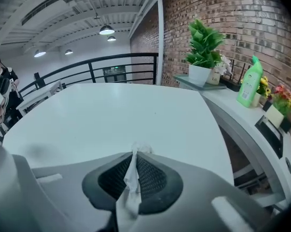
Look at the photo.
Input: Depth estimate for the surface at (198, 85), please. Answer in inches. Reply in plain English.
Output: Looks like 12.9 inches.
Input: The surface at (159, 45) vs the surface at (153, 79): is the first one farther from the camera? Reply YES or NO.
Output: NO
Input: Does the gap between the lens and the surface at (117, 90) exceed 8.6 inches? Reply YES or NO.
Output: YES
